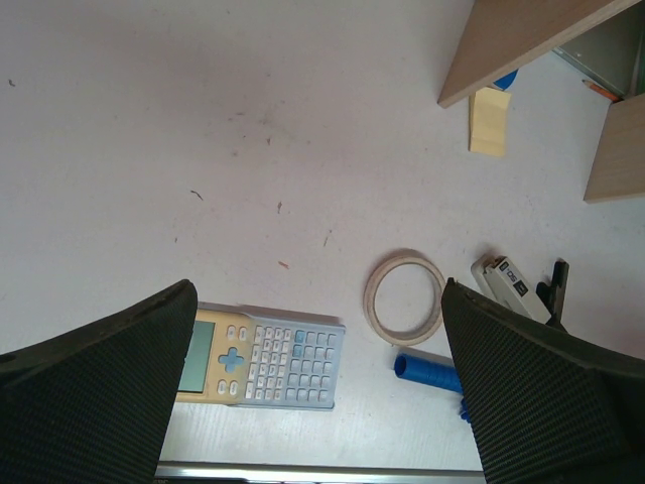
What is the forward (approach-axis) distance from the jaw tips to the calculator? Report lengths in inches. Answer in a sentence. In the pointing direction, the distance still to close between the jaws and the calculator is 2.3 in.
How far sideways must you move the gripper to be aligned with the calculator? Report lengths in inches. Answer in a sentence. In the left-right direction, the calculator is displaced from the claw by 2.5 in left.
